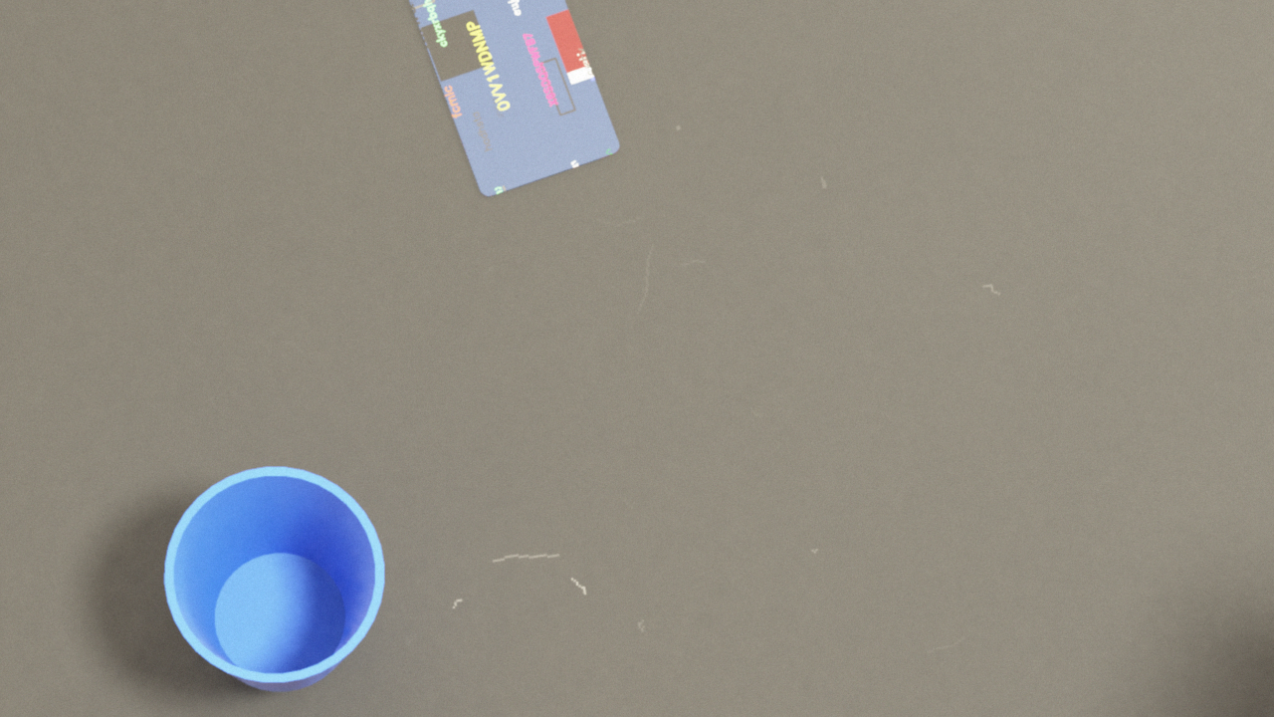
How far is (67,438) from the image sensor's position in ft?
6.29

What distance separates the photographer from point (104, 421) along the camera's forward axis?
192.1 centimetres

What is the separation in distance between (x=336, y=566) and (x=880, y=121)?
26.2cm

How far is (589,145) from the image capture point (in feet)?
6.40

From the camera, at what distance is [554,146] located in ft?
6.40

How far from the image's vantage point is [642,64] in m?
1.96

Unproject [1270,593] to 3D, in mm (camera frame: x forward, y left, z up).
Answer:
(1924, -229, -85)

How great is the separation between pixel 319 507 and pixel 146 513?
9.0 cm

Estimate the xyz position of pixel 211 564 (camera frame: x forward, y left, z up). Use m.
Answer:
(1.877, 0.150, -0.072)

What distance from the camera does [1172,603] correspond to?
1.92 meters

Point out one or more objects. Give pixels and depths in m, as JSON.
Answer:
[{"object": "cup", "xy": [275, 577], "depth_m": 1.906}]

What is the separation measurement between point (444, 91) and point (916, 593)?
252 mm

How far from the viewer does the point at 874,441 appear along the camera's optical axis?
193.1 cm

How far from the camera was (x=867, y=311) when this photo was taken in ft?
6.37
